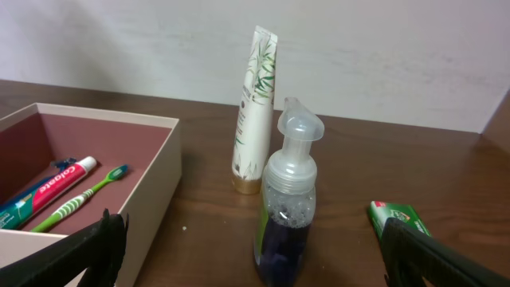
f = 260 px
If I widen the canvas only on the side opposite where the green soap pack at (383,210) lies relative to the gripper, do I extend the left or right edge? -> left
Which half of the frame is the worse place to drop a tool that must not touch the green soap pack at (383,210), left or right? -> right
